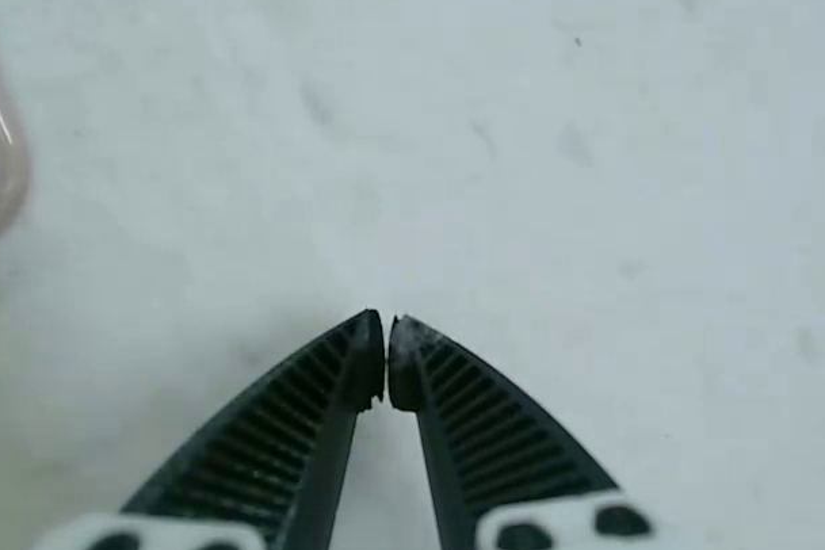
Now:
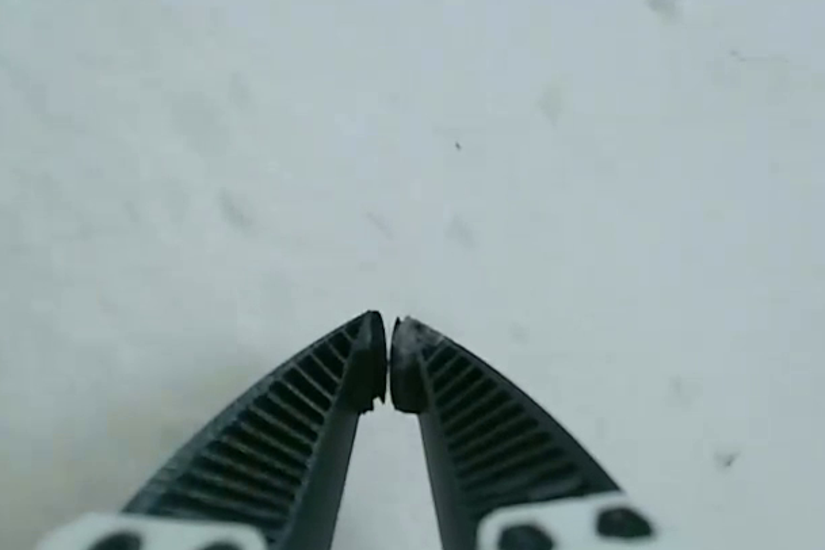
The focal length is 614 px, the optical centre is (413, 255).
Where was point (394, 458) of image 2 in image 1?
hidden
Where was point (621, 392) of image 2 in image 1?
[716, 356]
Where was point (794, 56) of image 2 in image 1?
out of view
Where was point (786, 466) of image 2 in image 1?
out of view
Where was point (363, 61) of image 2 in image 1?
out of view
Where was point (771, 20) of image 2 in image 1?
out of view
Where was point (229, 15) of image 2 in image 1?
out of view
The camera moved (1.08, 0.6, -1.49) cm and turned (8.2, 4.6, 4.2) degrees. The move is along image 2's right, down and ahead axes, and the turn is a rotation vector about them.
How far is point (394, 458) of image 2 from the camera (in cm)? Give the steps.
In image 1: hidden, so can't triangulate
Depth by eye ≈ 17.6 cm
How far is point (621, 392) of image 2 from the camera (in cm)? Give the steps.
In image 1: (716, 356)
Lens distortion: small
Corrected for the turn = (716, 356) rotated by (-8.2, -4.6, -4.2) degrees = (675, 423)
Disparity in x = 675 − 621 = 54 px
Pixels from centre = 675 − 413 = 262 px
Depth = (focal length × move right − pixels from centre × move ahead) ÷ disparity = (614 × 1.08 − 262 × (-1.49)) ÷ 54 = (663.12 − (-390.38)) ÷ 54 = 1053.5 ÷ 54 = 19.5 cm
